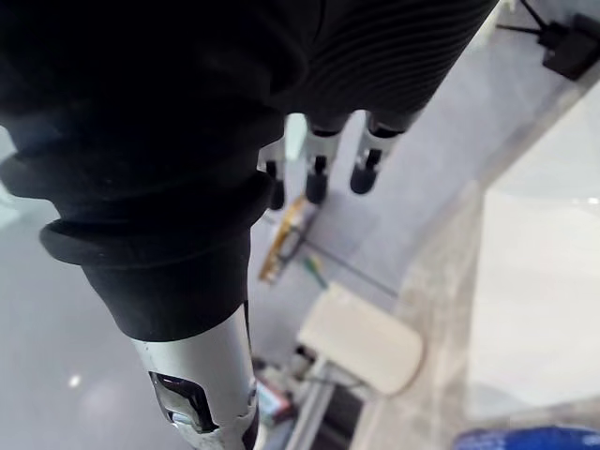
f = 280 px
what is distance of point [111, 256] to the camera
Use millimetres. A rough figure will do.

~60 millimeters

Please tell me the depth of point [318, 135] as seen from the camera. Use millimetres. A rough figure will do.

~135 millimeters

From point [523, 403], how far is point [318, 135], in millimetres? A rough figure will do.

~224 millimeters

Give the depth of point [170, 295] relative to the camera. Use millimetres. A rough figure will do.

~71 millimeters

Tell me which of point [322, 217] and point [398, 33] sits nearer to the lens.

Point [398, 33]

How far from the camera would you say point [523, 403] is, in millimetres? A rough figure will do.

~190 millimeters

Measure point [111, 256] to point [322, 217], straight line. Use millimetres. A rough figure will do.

~687 millimeters

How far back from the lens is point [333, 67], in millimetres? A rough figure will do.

~78 millimeters

